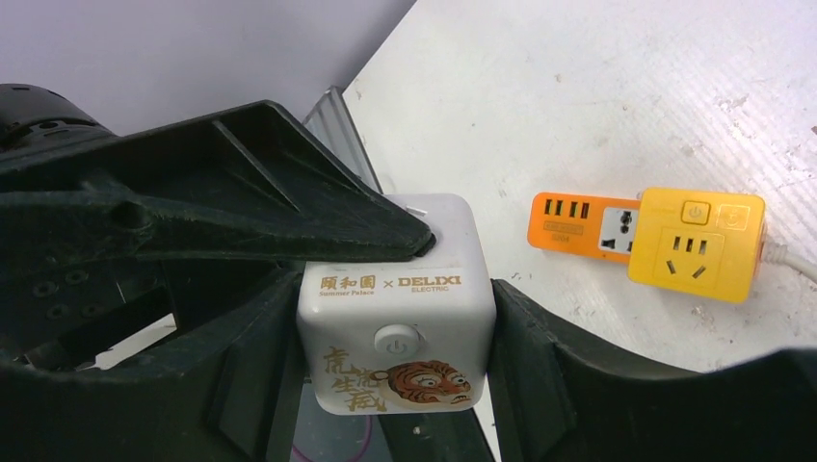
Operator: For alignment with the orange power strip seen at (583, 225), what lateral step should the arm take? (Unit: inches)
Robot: 5.8 in right.
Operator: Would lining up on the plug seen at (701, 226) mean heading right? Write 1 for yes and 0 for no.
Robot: 1
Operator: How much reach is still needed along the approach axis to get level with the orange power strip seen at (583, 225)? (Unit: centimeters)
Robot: 13.7 cm.
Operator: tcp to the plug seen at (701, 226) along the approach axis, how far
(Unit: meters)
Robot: 0.070 m.
